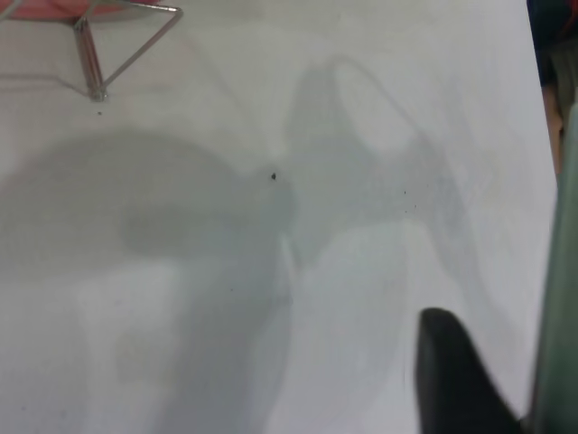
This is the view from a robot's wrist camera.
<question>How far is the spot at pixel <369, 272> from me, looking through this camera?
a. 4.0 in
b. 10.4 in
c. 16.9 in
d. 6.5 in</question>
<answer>c</answer>
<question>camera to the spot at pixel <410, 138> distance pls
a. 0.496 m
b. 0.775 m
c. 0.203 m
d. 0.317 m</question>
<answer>a</answer>
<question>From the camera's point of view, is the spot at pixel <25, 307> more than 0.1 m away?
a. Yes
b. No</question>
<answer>a</answer>
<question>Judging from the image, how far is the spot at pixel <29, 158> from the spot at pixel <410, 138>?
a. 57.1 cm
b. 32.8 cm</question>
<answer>b</answer>
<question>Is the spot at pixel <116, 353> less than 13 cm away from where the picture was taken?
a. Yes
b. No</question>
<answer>b</answer>
